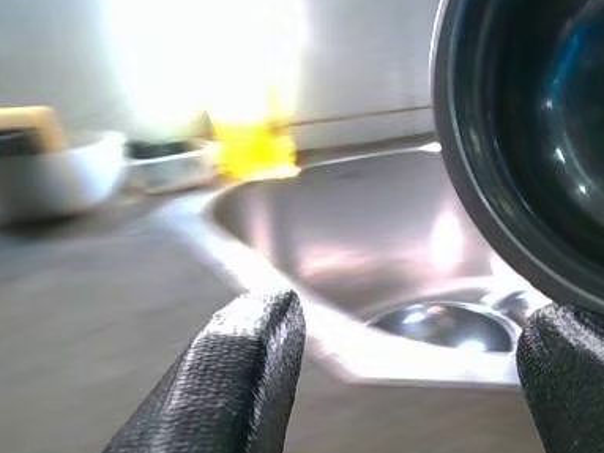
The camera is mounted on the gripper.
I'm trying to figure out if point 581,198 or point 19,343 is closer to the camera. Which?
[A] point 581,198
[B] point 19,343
A
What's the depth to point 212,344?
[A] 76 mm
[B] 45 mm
A
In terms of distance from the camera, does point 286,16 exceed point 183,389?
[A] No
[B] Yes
B
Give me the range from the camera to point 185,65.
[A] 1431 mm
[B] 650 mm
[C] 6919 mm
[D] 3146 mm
B
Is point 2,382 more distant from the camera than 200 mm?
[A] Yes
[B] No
A
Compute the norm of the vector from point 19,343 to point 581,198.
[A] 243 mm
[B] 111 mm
A
